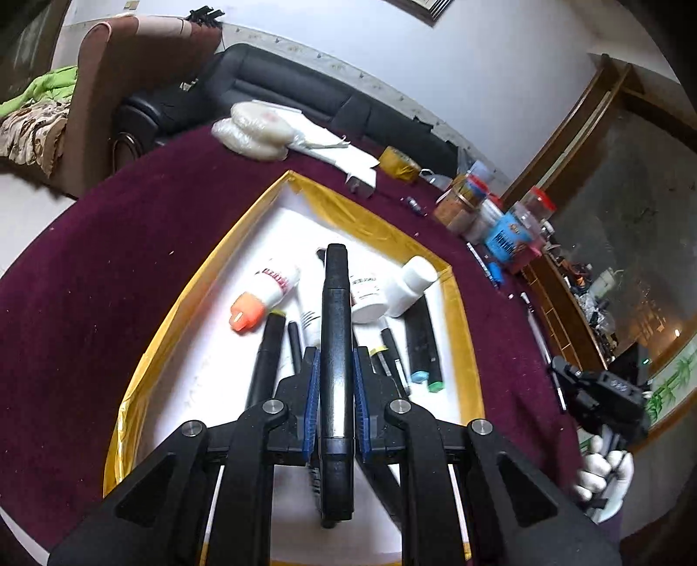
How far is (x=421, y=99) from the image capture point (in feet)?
4.426

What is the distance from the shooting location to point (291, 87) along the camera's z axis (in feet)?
3.787

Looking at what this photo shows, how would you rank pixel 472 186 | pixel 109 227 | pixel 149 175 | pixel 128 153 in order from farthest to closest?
pixel 128 153, pixel 472 186, pixel 149 175, pixel 109 227

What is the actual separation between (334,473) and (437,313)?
0.798 feet

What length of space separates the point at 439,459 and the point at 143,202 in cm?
26.5

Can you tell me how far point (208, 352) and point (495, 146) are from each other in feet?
6.817

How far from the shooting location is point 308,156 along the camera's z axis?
1.401 feet

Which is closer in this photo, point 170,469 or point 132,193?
point 170,469

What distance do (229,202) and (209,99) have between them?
133.5 centimetres

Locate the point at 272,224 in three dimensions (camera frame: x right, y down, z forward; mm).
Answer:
(-62, -60, 255)

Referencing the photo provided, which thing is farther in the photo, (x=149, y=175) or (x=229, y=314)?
(x=149, y=175)

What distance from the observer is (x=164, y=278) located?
161mm

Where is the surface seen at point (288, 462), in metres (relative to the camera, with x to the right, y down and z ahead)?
(-0.014, 0.051, 0.065)

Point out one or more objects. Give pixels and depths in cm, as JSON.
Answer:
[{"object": "blue packet", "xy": [508, 237], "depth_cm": 53.1}, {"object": "tape roll", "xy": [397, 163], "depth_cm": 58.3}, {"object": "orange cap", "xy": [248, 311], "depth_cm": 16.5}, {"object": "black sofa", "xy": [305, 96], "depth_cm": 119.1}, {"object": "thick black marker", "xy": [336, 331], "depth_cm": 12.6}]

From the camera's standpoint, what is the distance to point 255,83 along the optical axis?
3.681ft

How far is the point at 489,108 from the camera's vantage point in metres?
1.292

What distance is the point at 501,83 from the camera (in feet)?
3.752

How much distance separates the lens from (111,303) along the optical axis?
126 millimetres
